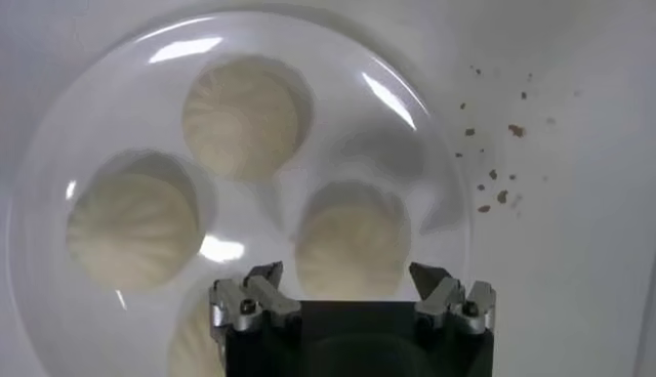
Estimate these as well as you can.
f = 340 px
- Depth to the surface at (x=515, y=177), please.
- 282 millimeters
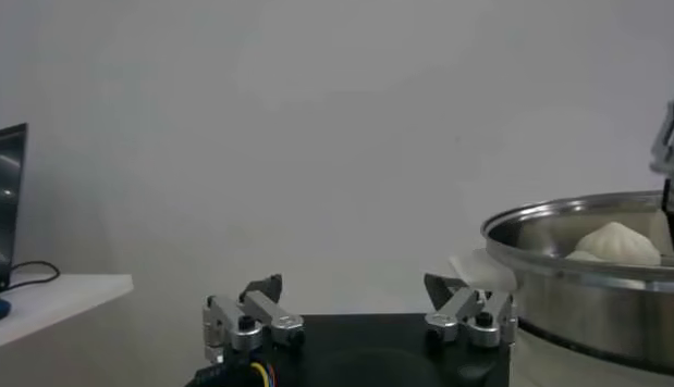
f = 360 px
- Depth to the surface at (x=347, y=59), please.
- 641 millimeters
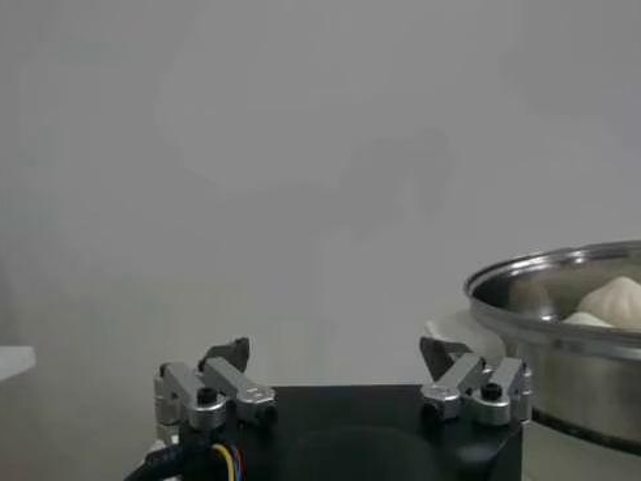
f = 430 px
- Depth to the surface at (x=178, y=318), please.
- 674 millimeters
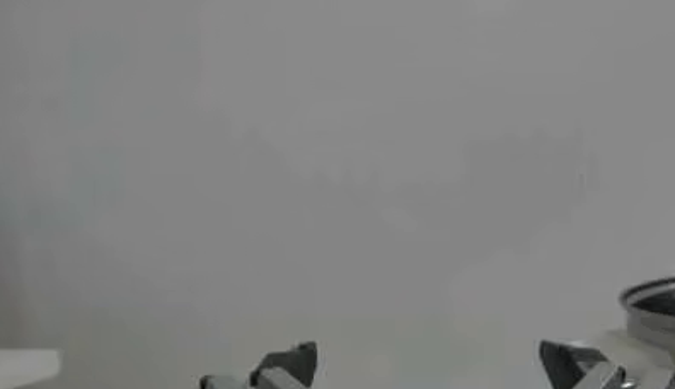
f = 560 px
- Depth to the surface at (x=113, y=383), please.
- 717 millimeters
